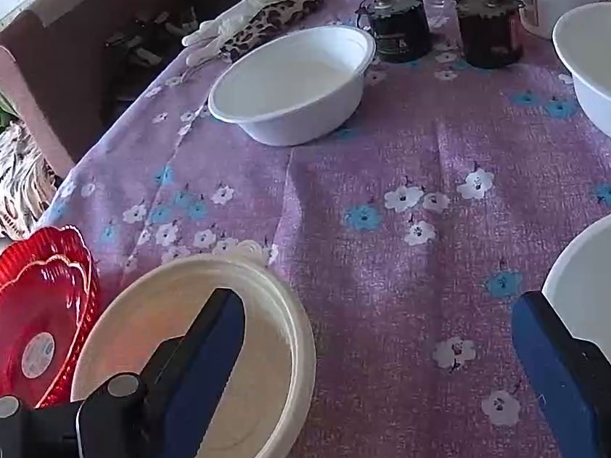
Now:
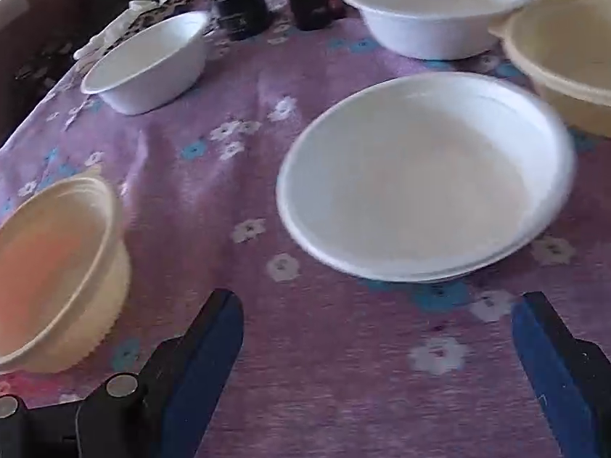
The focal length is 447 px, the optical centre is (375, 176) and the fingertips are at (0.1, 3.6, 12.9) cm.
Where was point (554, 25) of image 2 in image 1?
out of view
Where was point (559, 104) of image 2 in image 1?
out of view
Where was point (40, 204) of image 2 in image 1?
[175, 277]
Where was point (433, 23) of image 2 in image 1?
out of view
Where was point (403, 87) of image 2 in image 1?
out of view
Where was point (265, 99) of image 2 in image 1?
[450, 163]
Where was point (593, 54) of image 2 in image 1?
out of view
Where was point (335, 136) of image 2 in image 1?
[587, 269]
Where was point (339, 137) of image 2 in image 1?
[589, 276]
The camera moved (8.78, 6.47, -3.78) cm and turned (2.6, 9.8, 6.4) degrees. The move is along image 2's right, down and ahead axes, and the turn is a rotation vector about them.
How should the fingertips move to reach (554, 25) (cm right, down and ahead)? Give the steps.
Same point in image 1: out of view, so can't triangulate
Depth by eye ≈ 28.4 cm
Right of the camera ≈ 12.6 cm
Down from the camera ≈ -10.7 cm
Offset = (right, down, depth) - fingertips = (12.6, -10.7, 28.4) - (0.1, 3.6, 12.9) = (12.5, -14.3, 15.5) cm
Is that point where the fingertips would close? no
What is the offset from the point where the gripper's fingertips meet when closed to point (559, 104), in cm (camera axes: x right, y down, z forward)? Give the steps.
Same point in image 1: out of view, so can't triangulate
Depth by eye ≈ 23.5 cm
Right of the camera ≈ 10.4 cm
Down from the camera ≈ -4.1 cm
Offset = (right, down, depth) - fingertips = (10.4, -4.1, 23.5) - (0.1, 3.6, 12.9) = (10.3, -7.7, 10.6) cm
Is that point where the fingertips would close? no
